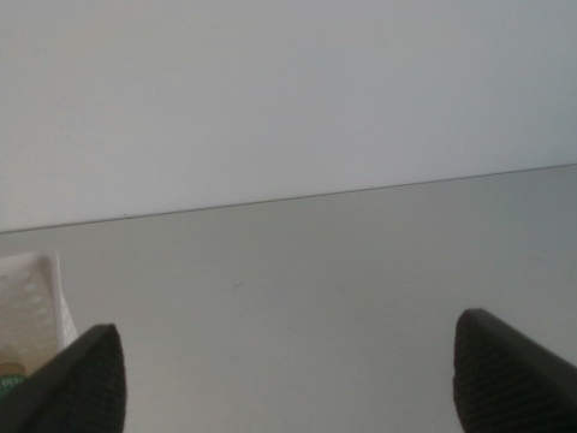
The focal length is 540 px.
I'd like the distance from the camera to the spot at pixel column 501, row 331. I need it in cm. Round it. 10 cm
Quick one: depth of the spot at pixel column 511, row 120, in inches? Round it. 25 in
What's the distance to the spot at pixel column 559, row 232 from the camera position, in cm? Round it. 65 cm
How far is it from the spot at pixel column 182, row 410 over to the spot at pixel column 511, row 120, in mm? 480 mm
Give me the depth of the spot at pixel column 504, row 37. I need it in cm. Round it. 56 cm
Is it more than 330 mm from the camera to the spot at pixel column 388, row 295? Yes
